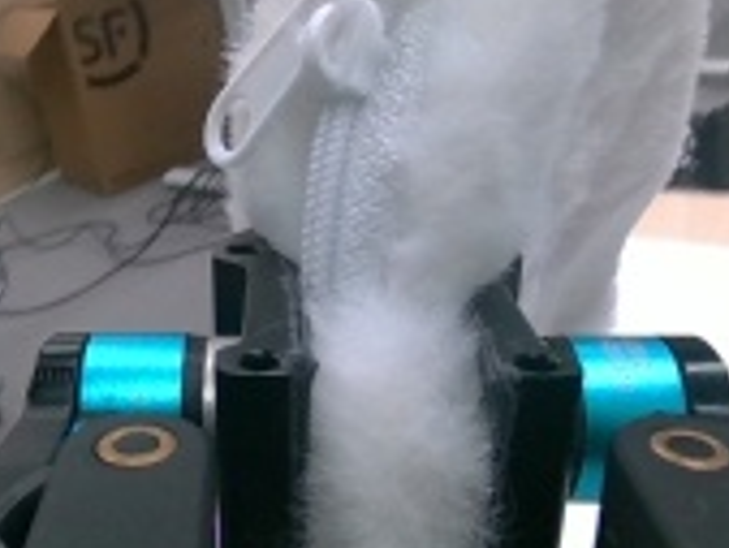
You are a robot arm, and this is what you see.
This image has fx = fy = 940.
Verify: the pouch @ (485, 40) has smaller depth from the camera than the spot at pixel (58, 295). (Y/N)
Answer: Y
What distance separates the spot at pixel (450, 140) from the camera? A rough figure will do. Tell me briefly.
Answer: Maybe 10 centimetres.
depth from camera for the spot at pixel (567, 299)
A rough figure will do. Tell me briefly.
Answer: Somewhere near 14 centimetres.
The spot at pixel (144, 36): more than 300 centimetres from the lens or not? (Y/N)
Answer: N
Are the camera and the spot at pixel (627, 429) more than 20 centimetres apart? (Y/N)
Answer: N
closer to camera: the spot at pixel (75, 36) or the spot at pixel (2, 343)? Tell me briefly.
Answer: The spot at pixel (2, 343).
